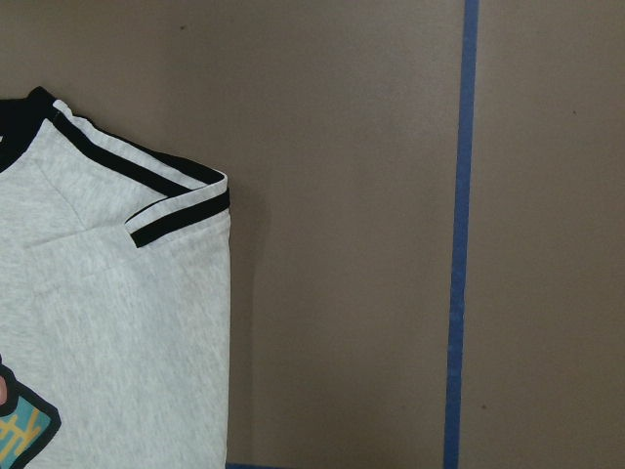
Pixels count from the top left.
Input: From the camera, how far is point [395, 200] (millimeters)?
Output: 324 millimeters.
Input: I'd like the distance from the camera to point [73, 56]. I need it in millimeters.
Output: 349 millimeters.
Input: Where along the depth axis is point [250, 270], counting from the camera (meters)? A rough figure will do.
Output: 0.33 meters.
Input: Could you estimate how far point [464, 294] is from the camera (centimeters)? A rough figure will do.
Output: 32 centimeters.
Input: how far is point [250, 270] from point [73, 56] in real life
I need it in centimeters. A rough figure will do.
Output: 22 centimeters.
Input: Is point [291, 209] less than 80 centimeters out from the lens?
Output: Yes.
